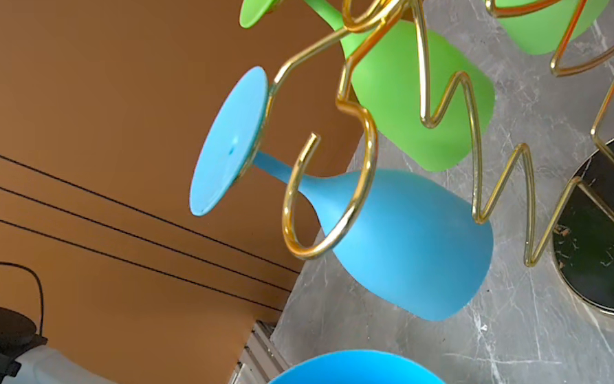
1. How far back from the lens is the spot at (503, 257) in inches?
17.4
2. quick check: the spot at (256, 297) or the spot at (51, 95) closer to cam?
spot at (51, 95)
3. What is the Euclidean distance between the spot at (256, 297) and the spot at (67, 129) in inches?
13.8
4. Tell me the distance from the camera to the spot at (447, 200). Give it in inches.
11.0
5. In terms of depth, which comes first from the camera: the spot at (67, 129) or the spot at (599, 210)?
spot at (599, 210)
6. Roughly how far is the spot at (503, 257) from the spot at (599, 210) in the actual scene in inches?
4.5
